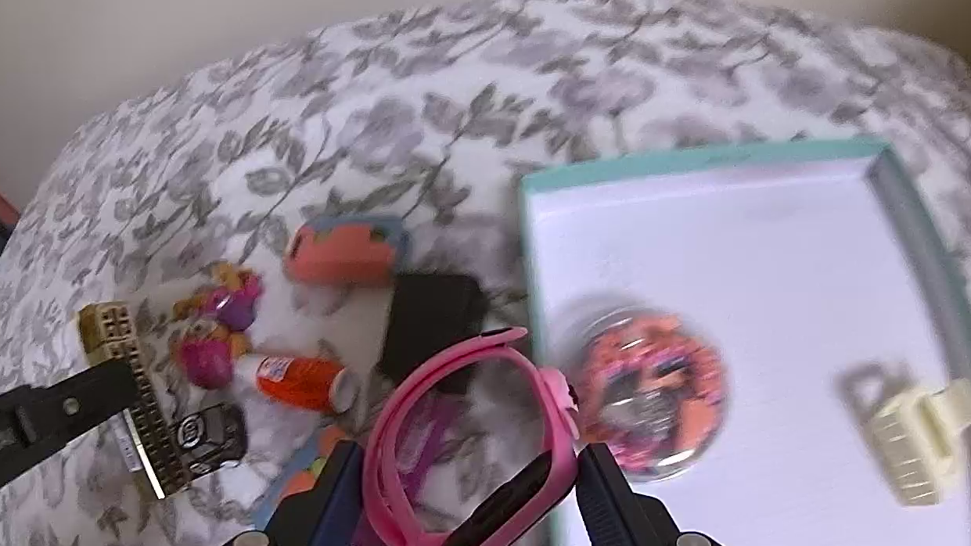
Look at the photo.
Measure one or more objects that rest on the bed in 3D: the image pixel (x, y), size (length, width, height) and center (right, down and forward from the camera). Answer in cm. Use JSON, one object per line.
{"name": "small orange bottle", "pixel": [321, 385], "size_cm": [7.0, 2.5, 1.9], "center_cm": [-10.0, 5.6, 23.3]}
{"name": "pink and purple figurine", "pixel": [207, 351], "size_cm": [7.5, 5.5, 3.6], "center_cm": [-15.6, 2.8, 25.4]}

